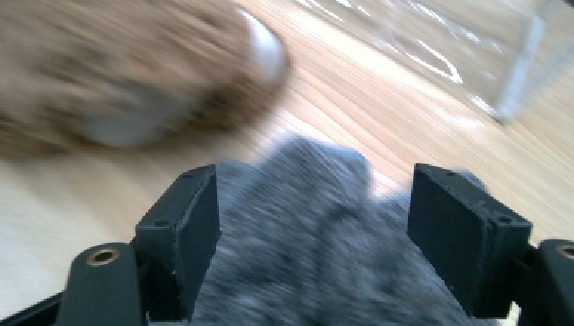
Question: So is the point at 514,160 further from the camera than 0.4 metres, would you say? Answer yes or no.
Answer: No.

Question: The point at 338,193 closer than 0.09 metres to the lens? Answer yes or no.
Answer: No.

Question: Tell me which of the point at 477,217 and the point at 478,113 sits nearer to the lens.
Answer: point at 477,217

Question: what is distance of the point at 212,147 to the camera
Measure in meters.
Answer: 0.204

Question: Would you say the point at 551,138 lies more than 0.5 metres from where the camera is? Answer yes or no.
Answer: No.

Question: Can you tell how far the point at 546,159 is from the camera (meters)?
Answer: 0.244

Question: Based on this photo, what's the distance between the point at 212,147 and the point at 551,138 (meters)?
Answer: 0.265

